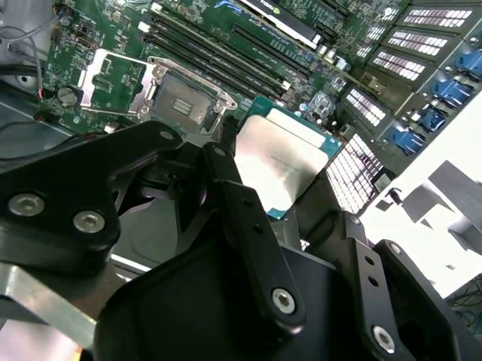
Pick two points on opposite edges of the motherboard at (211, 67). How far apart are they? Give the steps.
Actual span: about 31.4 cm
Endpoints: (45, 67), (349, 67)
Span in the image = 349 - 45 = 304 px
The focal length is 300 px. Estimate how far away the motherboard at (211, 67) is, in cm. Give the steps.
Depth = focal length * actual span / span in the image = 300 * 31.4 / 304 = 31.0 cm
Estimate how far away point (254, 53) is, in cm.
29.5
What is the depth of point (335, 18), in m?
0.28
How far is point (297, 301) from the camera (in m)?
0.07
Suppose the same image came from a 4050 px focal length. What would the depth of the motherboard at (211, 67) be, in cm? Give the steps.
Depth = focal length * actual span / span in the image = 4050 * 31.4 / 304 = 418.3 cm
